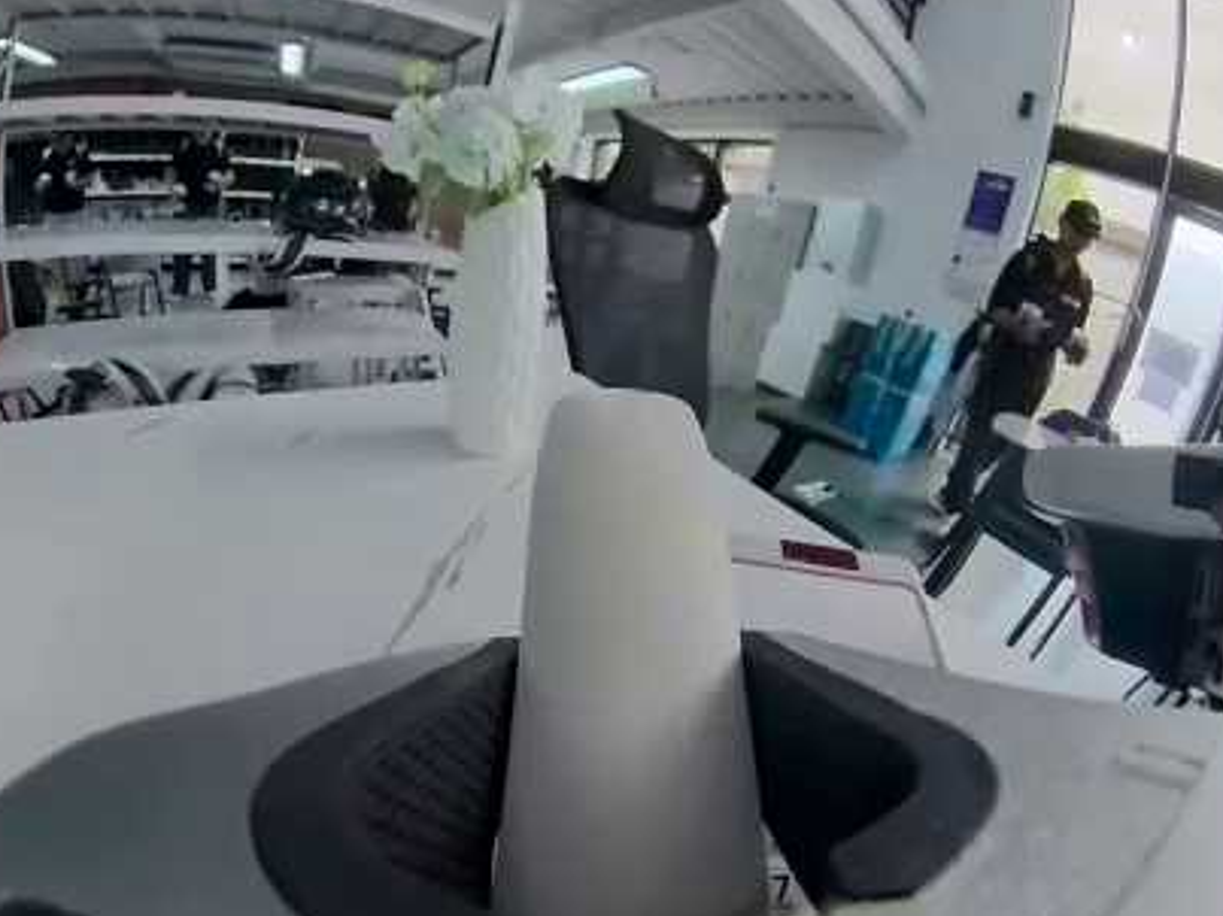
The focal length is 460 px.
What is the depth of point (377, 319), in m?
1.893
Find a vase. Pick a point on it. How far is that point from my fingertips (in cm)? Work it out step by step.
Where the fingertips would meet: pixel (658, 614), depth ~ 11.0 cm
Vase: pixel (496, 344), depth ~ 30.9 cm
Ahead = object depth - fingertip depth = 30.9 - 11.0 = 19.9 cm
Right of the fingertips ~ -9.8 cm
Down from the fingertips ~ -9.5 cm
Distance = sqrt(ahead**2 + right**2 + down**2) = sqrt(19.9**2 + (-9.8)**2 + (-9.5)**2) = 24.1 cm
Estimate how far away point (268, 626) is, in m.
0.168
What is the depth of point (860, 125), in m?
3.247
